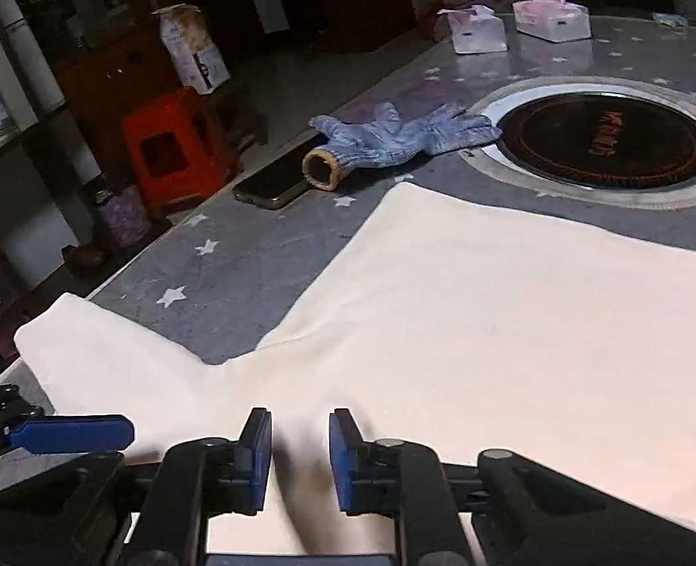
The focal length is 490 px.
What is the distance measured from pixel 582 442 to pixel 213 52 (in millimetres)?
2318

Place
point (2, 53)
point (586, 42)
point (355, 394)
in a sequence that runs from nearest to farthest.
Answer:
point (355, 394) < point (586, 42) < point (2, 53)

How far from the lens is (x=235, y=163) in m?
2.22

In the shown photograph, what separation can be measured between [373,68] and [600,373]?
129.24 inches

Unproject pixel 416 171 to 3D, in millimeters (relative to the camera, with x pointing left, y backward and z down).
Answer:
(-62, -433, -99)

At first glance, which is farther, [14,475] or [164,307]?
[164,307]

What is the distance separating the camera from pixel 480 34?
676 mm

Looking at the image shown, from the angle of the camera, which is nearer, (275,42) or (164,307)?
(164,307)

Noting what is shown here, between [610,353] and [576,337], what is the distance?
0.02 m

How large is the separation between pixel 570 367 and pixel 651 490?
0.08 metres

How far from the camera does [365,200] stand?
415 millimetres

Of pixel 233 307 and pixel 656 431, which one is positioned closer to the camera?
pixel 656 431

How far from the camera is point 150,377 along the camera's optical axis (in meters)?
0.30

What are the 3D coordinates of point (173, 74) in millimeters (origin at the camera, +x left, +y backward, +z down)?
(804, -2087, -1001)

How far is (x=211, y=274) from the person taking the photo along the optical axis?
0.38 m

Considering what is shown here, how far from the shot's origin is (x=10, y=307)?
131.1 cm

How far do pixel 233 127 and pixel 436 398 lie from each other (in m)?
2.30

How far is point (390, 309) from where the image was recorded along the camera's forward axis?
29.2 cm

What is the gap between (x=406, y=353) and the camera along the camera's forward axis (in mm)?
264

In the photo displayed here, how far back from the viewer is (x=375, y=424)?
0.23 metres

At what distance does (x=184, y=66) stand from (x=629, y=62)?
195.4 centimetres

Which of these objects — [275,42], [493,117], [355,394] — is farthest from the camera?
[275,42]

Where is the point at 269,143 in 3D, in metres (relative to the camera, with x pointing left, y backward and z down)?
(0.400, -2.491, -0.734)
